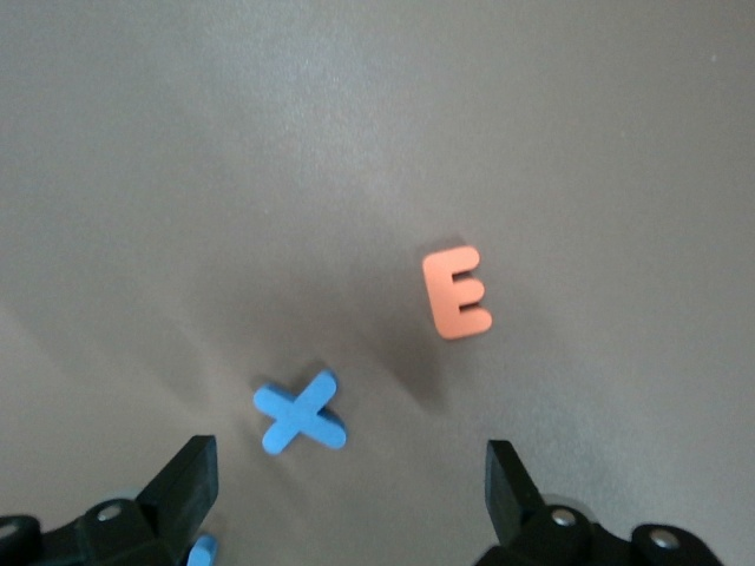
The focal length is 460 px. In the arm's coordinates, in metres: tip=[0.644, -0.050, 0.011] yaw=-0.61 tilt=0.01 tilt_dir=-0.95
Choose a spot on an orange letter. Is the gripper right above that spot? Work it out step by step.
Orange letter: pixel (450, 295)
Spot straight below the gripper: (354, 441)
Offset right in the image: about 0.037 m
Offset up in the image: about 0.059 m
Image right, in the arm's axes = (cos(yaw), sin(yaw)) = (cos(-0.61), sin(-0.61)) = (0.820, -0.573)
Image up, in the arm's axes = (-sin(yaw), cos(yaw)) = (0.573, 0.820)
Move = offset right * image right + offset up * image up = 0.037 * (0.820, -0.573) + 0.059 * (0.573, 0.820) = (0.064, 0.027) m
New position = tip + move = (0.644, -0.050) + (0.064, 0.027) = (0.708, -0.023) m
Distance to move = sqrt(0.064^2 + 0.027^2) = 0.069 m
Lined up (within 0.02 m)? 0.069 >= 0.02, so no
